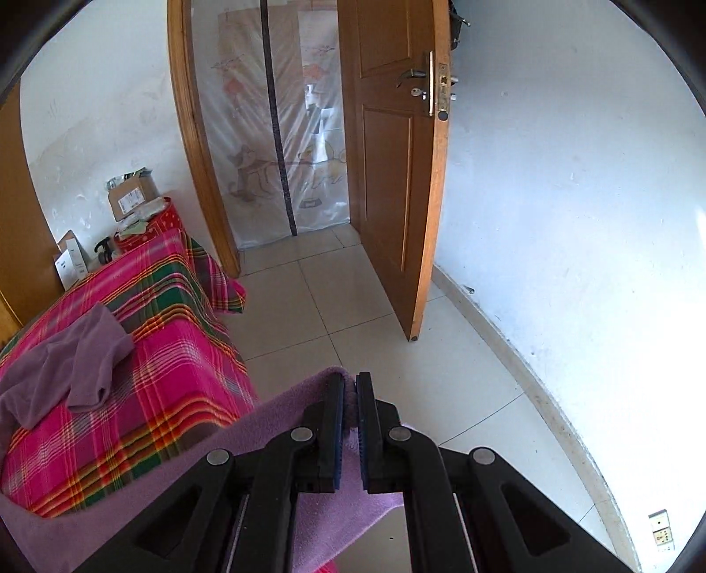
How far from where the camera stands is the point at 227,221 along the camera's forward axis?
54.83 inches

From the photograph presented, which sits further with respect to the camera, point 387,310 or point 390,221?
point 387,310

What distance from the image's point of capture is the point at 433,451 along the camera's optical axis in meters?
0.069

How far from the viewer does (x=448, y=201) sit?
1015mm

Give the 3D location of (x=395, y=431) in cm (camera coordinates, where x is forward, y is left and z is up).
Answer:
(7.9, -1.4, -3.9)

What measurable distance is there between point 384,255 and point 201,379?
3.494 feet

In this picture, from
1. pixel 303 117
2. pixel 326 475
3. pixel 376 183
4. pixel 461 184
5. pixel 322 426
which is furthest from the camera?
pixel 303 117

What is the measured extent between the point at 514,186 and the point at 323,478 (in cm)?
90.1

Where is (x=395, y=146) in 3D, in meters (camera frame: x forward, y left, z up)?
(0.778, -0.149, 0.541)

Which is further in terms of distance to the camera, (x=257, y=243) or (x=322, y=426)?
(x=257, y=243)

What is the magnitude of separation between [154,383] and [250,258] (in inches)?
57.87

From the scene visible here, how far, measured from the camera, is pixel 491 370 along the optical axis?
0.932 m

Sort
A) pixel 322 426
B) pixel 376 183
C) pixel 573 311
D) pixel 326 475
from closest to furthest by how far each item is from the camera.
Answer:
pixel 326 475, pixel 322 426, pixel 573 311, pixel 376 183

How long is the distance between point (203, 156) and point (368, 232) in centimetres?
92.4

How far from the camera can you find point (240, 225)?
1.514 m

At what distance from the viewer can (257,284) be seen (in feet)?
4.487

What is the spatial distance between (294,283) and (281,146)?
0.799m

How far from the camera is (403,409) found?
0.865m

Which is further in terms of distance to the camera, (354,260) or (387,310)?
(354,260)

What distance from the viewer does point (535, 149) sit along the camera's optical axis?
21.04 inches

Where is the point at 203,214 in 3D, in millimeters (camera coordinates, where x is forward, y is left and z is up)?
(1136, 725, 468)

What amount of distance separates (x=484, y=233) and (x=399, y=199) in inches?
13.29

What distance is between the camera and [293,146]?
4.377 ft
